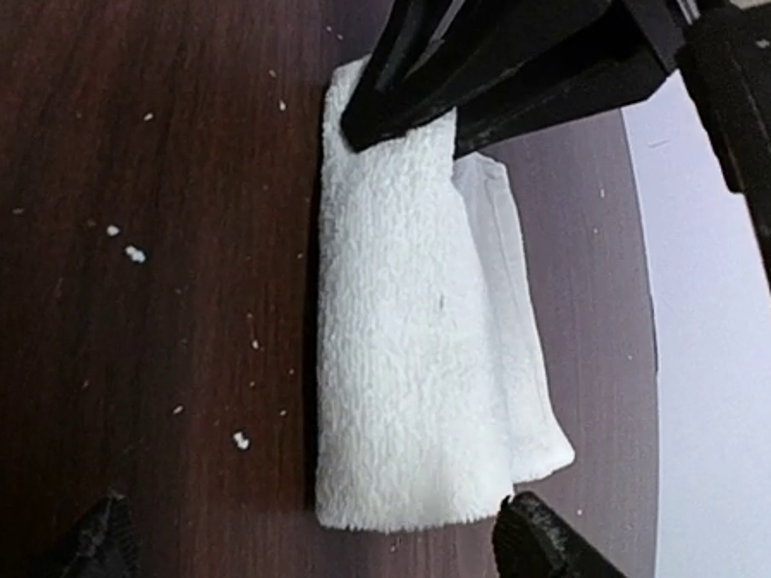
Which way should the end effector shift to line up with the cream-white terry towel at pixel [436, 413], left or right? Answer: right
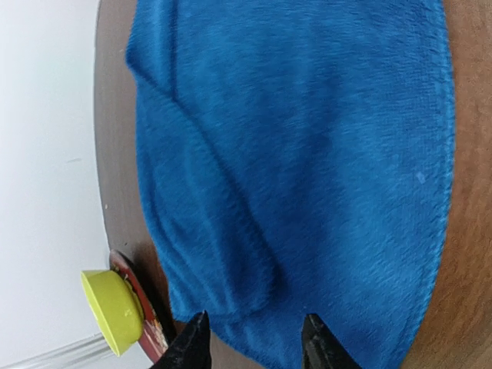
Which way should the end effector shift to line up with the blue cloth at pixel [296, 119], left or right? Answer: right
